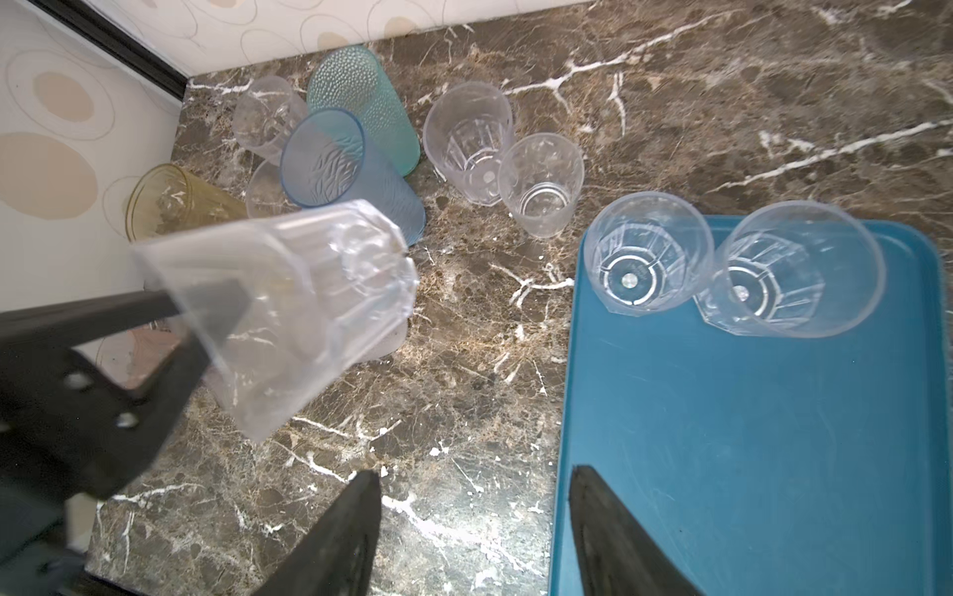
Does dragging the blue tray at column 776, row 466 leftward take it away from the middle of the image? no
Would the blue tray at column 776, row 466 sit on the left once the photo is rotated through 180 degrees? yes
